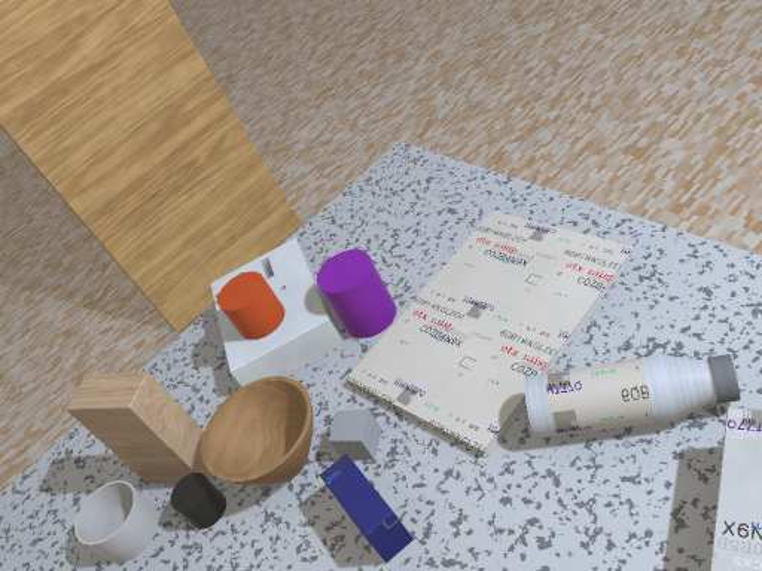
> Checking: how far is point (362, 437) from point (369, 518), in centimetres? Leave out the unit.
7.7
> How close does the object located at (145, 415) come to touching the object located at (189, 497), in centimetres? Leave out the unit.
0.7
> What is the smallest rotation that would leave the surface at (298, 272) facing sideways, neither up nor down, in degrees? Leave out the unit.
89
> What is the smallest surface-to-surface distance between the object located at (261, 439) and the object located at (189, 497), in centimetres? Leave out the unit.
1.4
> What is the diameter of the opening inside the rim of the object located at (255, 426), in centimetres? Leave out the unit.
8.6
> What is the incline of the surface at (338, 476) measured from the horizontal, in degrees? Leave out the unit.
0
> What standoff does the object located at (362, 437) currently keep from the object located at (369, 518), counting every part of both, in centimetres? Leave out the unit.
1.8
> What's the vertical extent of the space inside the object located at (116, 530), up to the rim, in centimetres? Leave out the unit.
2.8
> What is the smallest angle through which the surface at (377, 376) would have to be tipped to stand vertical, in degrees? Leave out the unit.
90
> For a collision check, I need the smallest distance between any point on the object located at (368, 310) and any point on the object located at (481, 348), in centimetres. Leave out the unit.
1.0
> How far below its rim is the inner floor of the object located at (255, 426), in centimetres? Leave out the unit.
4.4
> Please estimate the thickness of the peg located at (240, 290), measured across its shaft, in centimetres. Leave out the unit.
4.5
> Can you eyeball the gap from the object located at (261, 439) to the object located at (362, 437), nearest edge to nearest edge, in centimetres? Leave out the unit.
1.3
